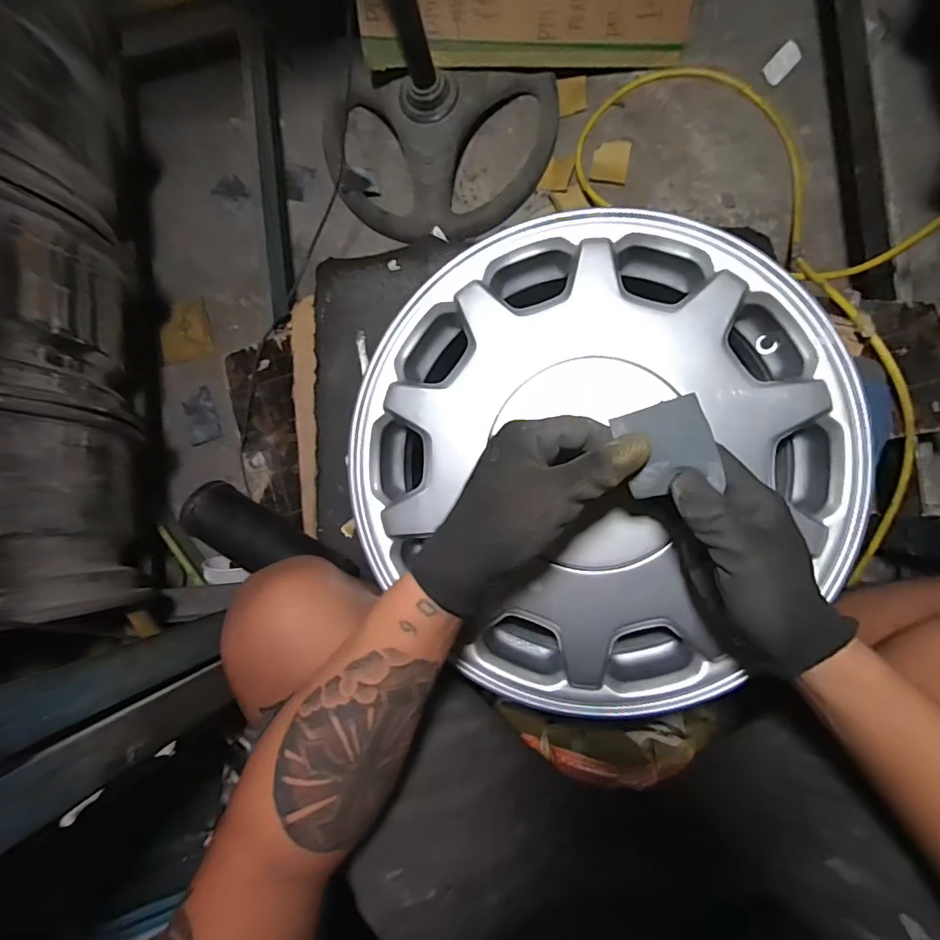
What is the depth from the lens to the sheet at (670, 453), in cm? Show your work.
Opposite edges: (690, 393), (721, 493)
Real span parallel to the image plane ≈ 6.5 cm
Apparent span = sqrt((721 - 690)^2 + (493 - 393)^2) = 105 px
Focal length ≈ 490 px
Distance = focal length * real span / apparent span = 490 * 6.5 / 105 = 30.3 cm
